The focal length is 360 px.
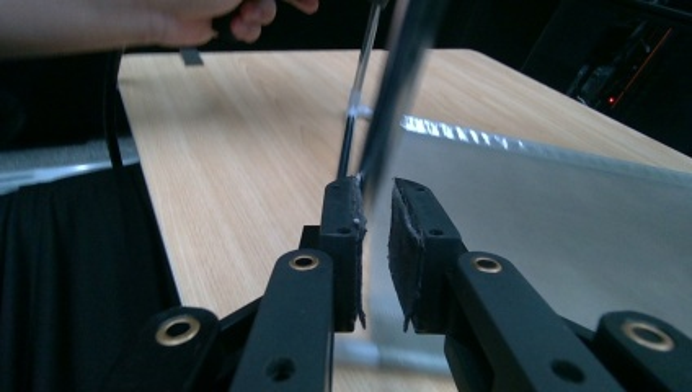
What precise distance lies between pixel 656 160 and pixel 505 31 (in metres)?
1.165

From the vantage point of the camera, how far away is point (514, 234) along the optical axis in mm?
268

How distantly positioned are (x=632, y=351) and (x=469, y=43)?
5.272 ft

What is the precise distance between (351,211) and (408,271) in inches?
0.78

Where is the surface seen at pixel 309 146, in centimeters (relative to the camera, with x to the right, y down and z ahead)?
(-3.2, -4.4, 31.5)

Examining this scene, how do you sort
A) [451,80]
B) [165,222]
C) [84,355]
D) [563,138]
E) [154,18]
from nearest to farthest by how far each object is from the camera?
1. [84,355]
2. [165,222]
3. [154,18]
4. [563,138]
5. [451,80]

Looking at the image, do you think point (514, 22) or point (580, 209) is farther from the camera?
point (514, 22)

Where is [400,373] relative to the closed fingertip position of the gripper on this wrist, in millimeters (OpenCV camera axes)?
(18, 79, 59)

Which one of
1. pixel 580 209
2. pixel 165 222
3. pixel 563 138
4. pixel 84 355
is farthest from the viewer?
pixel 563 138

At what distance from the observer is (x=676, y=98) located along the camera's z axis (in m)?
1.350

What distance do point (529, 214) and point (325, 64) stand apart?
1.061ft

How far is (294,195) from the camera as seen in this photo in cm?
26.1

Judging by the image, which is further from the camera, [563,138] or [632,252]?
[563,138]

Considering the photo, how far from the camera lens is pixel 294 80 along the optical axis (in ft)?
1.380

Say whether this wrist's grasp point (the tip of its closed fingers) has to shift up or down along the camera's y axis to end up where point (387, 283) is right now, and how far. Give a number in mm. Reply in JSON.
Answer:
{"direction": "down", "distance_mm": 46}

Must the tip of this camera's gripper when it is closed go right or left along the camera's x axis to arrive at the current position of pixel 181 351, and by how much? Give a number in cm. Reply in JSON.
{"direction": "left", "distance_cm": 3.3}

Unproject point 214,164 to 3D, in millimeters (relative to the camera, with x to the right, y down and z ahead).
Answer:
(-101, -24, 274)

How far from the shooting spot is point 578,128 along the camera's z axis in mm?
460

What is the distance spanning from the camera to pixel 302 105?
0.374 metres

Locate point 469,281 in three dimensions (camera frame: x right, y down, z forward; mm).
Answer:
(23, 16, 65)

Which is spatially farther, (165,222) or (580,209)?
(580,209)

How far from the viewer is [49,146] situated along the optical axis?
39.94 inches

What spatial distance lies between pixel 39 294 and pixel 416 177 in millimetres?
265

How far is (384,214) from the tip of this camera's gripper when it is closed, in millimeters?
148

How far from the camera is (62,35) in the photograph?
24.3 centimetres

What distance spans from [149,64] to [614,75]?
6.618 ft

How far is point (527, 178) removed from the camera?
0.335m
